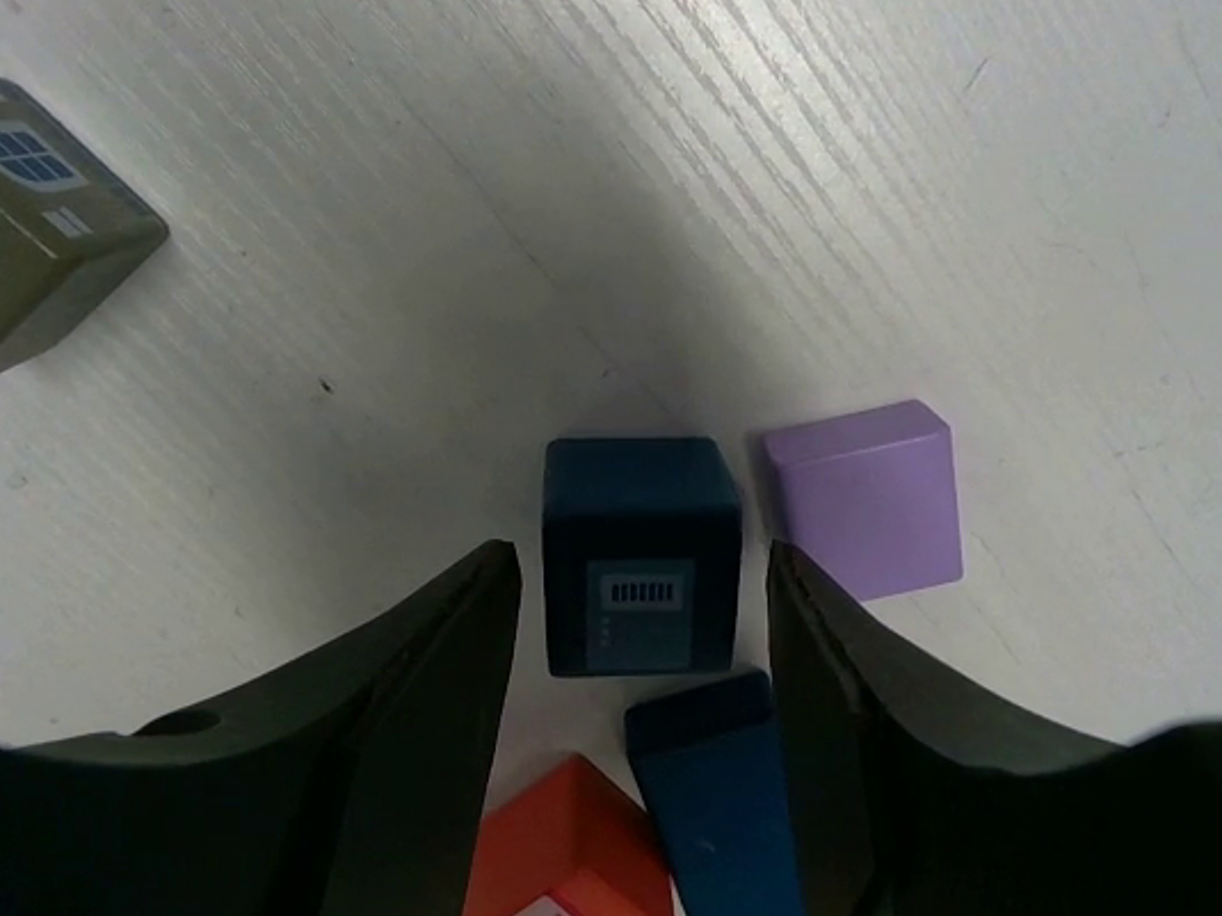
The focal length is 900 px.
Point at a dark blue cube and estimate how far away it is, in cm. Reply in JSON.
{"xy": [640, 553], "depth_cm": 13.2}
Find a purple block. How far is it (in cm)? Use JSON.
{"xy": [866, 501], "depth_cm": 15.0}
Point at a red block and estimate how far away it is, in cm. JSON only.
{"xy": [553, 896], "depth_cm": 15.6}
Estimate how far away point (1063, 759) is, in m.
0.066
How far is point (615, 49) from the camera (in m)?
0.133
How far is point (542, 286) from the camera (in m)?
0.145
